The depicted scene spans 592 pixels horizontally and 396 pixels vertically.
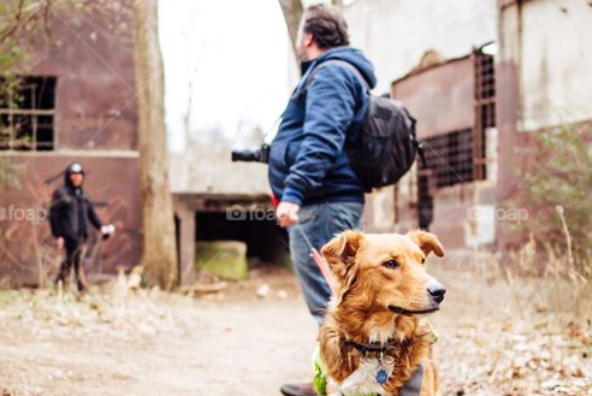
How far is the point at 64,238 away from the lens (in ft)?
37.1

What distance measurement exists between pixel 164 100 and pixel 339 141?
8.19 meters

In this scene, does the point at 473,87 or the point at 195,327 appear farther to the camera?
the point at 473,87

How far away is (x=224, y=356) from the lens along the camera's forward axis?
24.0ft

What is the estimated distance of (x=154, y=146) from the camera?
1190cm

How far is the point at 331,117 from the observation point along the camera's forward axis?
13.6 feet

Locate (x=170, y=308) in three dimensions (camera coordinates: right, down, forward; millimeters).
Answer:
(-1718, 1511, 9953)

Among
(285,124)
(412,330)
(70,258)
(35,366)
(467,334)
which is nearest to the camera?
(412,330)

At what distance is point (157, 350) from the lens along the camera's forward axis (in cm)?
741

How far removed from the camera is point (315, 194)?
4401mm

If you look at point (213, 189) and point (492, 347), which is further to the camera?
point (213, 189)

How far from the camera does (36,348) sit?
6.65 m

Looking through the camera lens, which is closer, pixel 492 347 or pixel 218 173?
pixel 492 347

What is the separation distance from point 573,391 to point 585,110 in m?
6.99

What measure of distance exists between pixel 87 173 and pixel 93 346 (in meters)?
6.77

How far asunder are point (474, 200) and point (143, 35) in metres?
6.17

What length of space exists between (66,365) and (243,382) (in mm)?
1498

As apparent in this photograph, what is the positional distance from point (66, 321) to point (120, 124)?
6.53 m

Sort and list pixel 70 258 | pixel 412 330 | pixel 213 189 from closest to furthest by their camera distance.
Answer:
pixel 412 330 < pixel 70 258 < pixel 213 189

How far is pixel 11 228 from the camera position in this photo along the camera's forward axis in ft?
41.0

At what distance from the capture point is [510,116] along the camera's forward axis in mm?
12279

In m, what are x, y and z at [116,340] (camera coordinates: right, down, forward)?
(-1.89, 1.49, 7.60)

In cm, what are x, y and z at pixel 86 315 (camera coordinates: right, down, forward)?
(-243, 136, 836)
